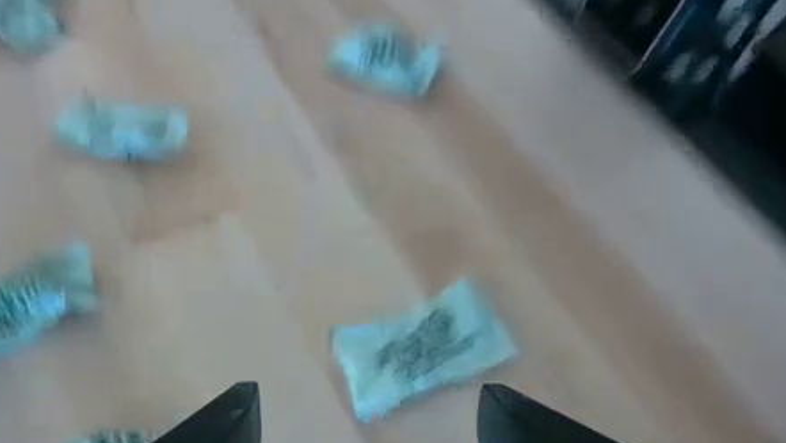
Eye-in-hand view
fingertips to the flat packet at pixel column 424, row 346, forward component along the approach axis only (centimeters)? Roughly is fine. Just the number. 9
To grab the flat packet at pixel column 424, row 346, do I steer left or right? right
